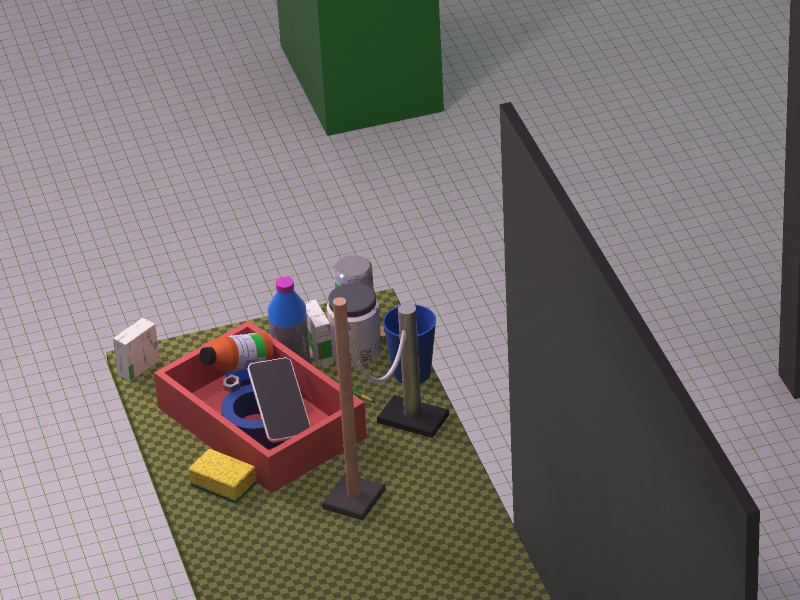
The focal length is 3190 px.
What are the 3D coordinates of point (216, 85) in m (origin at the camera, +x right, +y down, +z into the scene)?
(-0.420, -0.491, 7.315)

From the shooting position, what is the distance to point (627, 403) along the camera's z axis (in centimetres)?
501.3

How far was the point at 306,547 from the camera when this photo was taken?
5006 millimetres

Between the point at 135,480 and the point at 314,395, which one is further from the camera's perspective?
the point at 135,480

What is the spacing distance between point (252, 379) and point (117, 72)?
90.78 inches

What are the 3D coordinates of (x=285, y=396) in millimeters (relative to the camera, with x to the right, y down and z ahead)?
(-186, 157, 5193)

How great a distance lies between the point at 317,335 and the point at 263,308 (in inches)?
52.20

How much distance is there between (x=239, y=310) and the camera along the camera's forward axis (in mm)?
6637

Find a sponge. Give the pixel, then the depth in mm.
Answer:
(222,476), 5095 mm

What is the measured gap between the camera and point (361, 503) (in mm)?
5060

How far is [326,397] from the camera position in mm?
5234

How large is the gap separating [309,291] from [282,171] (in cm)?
44.6

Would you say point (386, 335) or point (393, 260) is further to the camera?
point (393, 260)

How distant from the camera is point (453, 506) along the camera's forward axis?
506.7 centimetres

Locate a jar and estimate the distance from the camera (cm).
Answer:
(358,320), 529.8 cm

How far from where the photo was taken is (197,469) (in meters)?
5.112

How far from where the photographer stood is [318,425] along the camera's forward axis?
5125mm

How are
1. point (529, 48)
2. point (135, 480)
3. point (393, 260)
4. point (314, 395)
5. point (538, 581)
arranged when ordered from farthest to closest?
point (529, 48), point (393, 260), point (135, 480), point (314, 395), point (538, 581)

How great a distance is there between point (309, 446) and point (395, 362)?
0.193 meters
